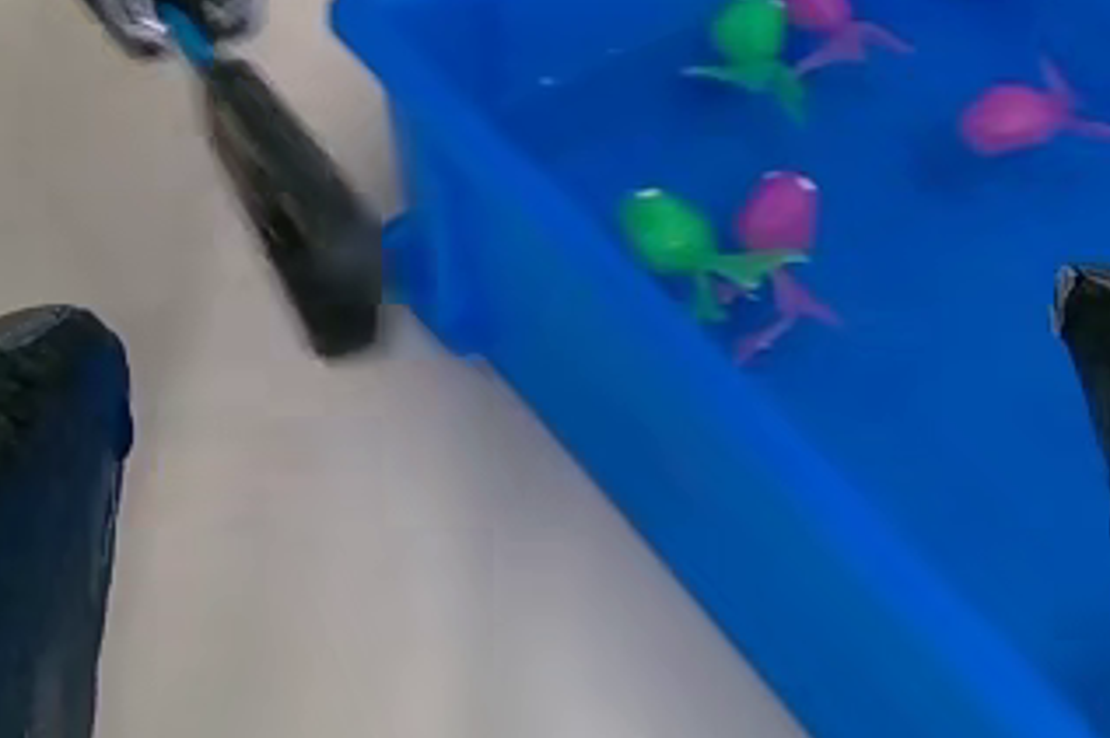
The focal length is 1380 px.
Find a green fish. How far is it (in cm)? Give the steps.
Location: (670, 232)
Edges: (620, 226), (753, 288)
Span in the image = √((753 − 620)² + (288 − 226)²) = 147 px
Real span ≈ 3.2 cm
Depth = focal length × real span / span in the image = 1380 × 3.2 / 147 = 30.0 cm
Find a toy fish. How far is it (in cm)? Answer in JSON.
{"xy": [779, 222], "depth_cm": 29.7}
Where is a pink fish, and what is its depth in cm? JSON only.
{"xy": [1020, 117], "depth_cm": 32.5}
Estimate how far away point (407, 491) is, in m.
0.290
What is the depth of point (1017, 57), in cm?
35.2
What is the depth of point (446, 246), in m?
0.286
